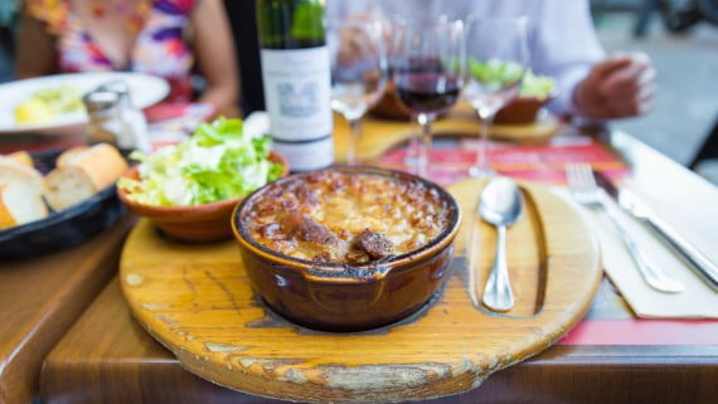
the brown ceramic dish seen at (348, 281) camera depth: 0.35 meters
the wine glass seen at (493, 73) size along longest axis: 0.16 meters
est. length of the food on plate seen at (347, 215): 0.14 meters
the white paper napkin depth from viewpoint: 0.44 meters
